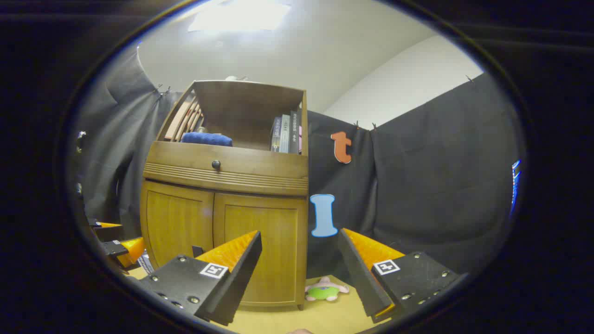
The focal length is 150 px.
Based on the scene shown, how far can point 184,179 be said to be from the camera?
0.322m

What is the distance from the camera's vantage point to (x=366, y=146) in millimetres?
1113

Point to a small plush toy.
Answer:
(325, 291)

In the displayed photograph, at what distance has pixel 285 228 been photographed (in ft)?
1.251

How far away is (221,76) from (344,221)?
240.3cm

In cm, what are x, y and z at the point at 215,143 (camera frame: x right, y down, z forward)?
(-26.2, -9.8, 41.2)

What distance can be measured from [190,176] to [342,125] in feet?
3.664

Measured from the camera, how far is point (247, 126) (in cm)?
81.4

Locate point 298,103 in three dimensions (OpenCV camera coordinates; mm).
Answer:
(1, -388, 687)

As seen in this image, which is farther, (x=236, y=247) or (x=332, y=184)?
(x=332, y=184)

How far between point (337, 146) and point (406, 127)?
573 mm

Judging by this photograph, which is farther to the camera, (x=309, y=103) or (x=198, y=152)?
(x=309, y=103)

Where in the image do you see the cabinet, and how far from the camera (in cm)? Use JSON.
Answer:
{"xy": [222, 178], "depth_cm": 36.3}

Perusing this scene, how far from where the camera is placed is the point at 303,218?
400 mm

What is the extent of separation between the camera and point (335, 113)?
2.105 meters

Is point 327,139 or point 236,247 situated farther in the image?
point 327,139

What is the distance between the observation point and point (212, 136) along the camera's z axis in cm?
41.8

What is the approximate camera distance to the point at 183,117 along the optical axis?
0.525 m

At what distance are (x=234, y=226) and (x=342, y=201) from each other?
2.239ft
